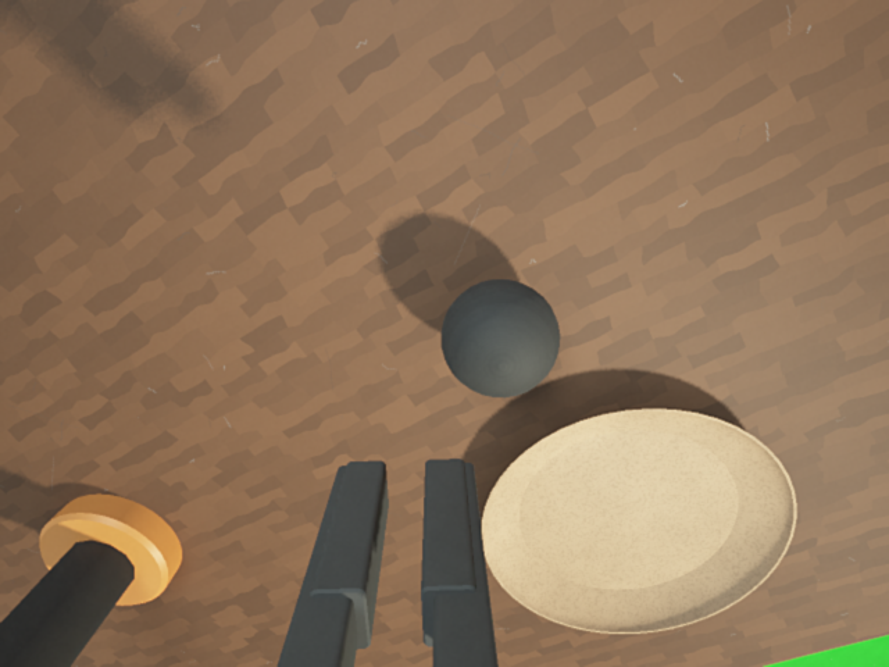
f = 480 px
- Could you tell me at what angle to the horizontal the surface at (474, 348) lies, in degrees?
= 30
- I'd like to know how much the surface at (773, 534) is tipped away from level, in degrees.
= 36
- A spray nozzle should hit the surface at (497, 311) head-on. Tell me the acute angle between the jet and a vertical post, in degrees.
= 50
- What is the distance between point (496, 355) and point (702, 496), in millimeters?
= 186
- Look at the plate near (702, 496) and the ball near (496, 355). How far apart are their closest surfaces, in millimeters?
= 40
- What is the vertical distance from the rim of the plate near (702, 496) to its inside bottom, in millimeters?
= 15
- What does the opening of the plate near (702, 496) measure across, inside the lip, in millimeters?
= 180
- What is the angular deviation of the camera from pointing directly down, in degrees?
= 25
